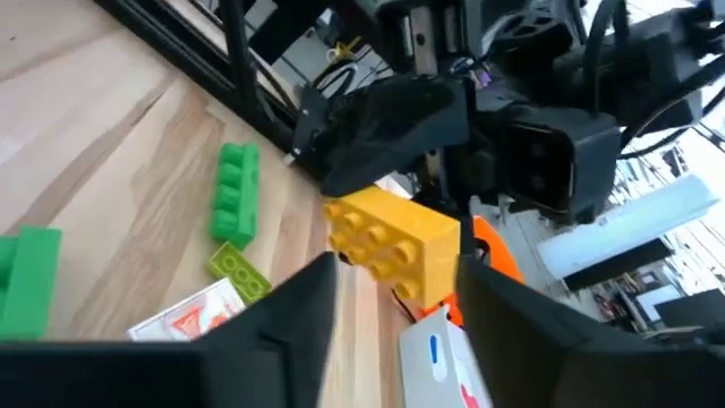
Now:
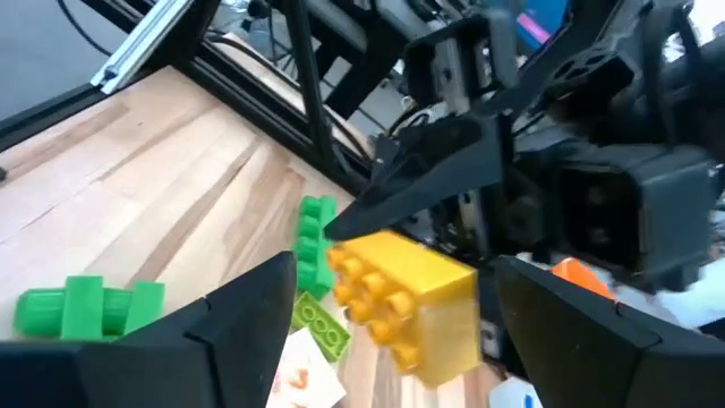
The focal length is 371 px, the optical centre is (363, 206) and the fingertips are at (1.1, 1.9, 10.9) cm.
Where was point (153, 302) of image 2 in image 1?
[47, 251]
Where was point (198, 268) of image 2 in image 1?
[101, 214]
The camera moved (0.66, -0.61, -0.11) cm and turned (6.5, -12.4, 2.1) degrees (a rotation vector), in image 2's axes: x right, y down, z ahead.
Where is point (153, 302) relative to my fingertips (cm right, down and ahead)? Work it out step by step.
Match in image 1: (47, 251)
Lens distortion: small, but the point shifts too little to triangulate reliably
Estimated depth ≈ 24.9 cm
Right of the camera ≈ -14.3 cm
Down from the camera ≈ 6.5 cm
From the fingertips = (right, down, depth) - fingertips = (-14.3, 6.5, 24.9) - (1.1, 1.9, 10.9) = (-15.4, 4.6, 14.0) cm
Between the fingers? no
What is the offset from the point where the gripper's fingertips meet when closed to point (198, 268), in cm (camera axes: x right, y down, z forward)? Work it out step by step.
Match in image 1: (101, 214)
Lens distortion: small
Corrected for the turn = (101, 214) rotated by (-6.5, 12.4, -2.1) degrees = (206, 260)
Shift in x = 206 - 198 = 8 px, too small to triangulate
Estimated depth ≈ 31.8 cm
Right of the camera ≈ -14.3 cm
Down from the camera ≈ 5.3 cm
From the fingertips = (right, down, depth) - fingertips = (-14.3, 5.3, 31.8) - (1.1, 1.9, 10.9) = (-15.4, 3.4, 20.9) cm
Between the fingers? no
